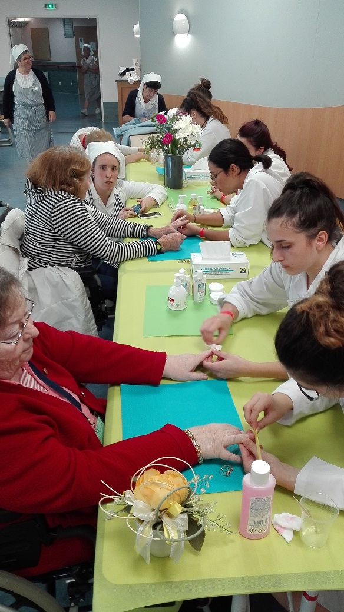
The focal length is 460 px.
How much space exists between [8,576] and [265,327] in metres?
1.19

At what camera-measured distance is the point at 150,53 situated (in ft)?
25.3

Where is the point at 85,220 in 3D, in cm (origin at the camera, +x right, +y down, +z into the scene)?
(-43, -42, 229)

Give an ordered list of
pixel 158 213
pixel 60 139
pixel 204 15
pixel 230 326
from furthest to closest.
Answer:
pixel 60 139, pixel 204 15, pixel 158 213, pixel 230 326

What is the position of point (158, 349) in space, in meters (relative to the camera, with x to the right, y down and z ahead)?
(-0.05, 0.16, 1.67)

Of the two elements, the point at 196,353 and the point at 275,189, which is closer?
the point at 196,353

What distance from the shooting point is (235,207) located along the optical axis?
9.17 ft

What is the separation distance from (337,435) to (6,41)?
12.4 meters

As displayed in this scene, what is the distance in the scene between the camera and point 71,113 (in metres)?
12.7

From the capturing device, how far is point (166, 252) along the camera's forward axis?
2529mm

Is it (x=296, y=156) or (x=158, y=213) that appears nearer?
(x=158, y=213)

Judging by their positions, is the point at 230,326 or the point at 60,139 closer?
the point at 230,326

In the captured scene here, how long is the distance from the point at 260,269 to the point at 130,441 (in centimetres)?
138

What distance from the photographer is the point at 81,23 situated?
41.3ft

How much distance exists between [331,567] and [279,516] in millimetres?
140

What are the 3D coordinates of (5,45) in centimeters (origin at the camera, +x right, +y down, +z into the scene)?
(-392, -613, 1090)

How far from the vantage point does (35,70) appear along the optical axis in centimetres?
571

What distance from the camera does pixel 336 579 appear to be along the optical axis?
3.09 feet

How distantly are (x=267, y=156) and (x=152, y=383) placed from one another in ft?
5.21

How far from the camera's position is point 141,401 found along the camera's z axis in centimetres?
143

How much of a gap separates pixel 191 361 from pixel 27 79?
526 cm

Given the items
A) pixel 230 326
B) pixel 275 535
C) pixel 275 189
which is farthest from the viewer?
pixel 275 189

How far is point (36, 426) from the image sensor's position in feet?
3.53
